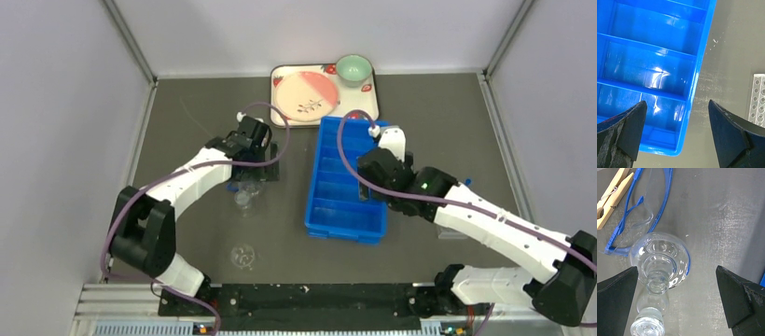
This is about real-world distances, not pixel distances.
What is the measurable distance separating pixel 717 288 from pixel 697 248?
0.086m

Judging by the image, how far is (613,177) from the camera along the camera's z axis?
157mm

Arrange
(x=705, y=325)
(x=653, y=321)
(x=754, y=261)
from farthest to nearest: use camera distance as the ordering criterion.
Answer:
(x=705, y=325)
(x=754, y=261)
(x=653, y=321)

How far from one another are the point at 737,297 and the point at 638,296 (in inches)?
7.24

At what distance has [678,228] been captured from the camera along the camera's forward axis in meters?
0.197

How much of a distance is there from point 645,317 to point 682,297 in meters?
0.106

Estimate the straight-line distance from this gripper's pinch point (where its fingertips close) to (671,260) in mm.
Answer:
12

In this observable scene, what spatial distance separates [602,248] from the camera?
0.201m

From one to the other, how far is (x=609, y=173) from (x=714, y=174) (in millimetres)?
131

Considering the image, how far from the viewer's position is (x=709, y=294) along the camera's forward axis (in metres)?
0.245

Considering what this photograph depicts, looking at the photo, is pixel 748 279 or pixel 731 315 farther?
pixel 748 279

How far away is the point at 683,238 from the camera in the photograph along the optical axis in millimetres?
203

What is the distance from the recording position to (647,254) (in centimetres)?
15.1

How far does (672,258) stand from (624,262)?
0.322ft

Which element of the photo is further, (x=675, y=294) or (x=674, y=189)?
(x=675, y=294)

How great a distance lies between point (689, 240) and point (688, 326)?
178 mm

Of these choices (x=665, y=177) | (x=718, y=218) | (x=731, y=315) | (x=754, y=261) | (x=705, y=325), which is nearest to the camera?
(x=731, y=315)

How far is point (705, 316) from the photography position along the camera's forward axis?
0.265m

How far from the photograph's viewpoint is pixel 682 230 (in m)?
0.198

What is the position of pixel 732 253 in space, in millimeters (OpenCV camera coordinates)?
(81, 2, 217)

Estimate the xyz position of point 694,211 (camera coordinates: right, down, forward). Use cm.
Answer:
(1.8, -5.5, 19.0)

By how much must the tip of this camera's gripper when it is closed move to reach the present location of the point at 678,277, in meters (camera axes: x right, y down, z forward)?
(0.002, 0.012, 0.016)

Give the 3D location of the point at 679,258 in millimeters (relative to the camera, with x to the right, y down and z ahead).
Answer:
(-2, 7, 159)

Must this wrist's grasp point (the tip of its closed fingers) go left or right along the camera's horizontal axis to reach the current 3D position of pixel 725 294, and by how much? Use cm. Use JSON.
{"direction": "right", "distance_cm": 4.4}

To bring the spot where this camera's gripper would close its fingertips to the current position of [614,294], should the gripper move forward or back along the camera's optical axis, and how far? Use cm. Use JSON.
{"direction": "back", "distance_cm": 5.5}

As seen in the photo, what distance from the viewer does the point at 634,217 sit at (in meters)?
0.187

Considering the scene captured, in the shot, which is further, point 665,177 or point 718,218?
point 718,218
